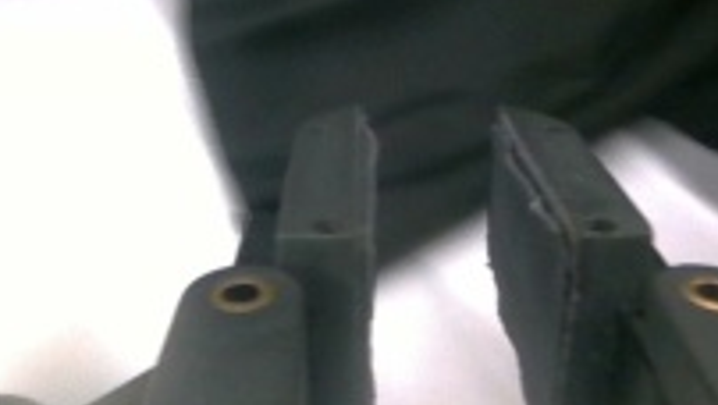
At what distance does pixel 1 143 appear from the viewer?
0.170m

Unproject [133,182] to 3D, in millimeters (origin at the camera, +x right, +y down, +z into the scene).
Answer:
(-47, -4, 160)

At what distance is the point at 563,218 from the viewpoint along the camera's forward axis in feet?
0.251

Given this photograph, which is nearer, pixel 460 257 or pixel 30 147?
pixel 460 257

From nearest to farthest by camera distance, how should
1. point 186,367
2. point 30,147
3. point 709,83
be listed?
point 186,367
point 709,83
point 30,147

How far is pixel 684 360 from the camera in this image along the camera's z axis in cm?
6.3

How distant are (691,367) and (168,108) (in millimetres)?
132

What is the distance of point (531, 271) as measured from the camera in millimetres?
83

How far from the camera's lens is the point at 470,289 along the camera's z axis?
0.138 meters

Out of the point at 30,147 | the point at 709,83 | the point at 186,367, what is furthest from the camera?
the point at 30,147

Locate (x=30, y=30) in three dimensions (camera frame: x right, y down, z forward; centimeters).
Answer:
(-8.2, -4.3, 18.8)

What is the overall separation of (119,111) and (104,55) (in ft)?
0.062

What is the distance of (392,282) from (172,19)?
0.299ft

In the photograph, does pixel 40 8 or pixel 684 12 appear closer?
pixel 684 12

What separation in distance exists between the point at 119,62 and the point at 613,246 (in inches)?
5.42

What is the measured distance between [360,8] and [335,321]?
0.094 metres

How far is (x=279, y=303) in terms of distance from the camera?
0.068 meters

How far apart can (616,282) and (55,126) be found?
0.136 meters

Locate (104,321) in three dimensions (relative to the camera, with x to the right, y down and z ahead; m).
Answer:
(-0.047, 0.022, 0.145)

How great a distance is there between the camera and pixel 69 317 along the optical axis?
0.146 m

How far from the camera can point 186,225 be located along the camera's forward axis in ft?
0.503

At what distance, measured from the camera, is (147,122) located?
16.8 cm
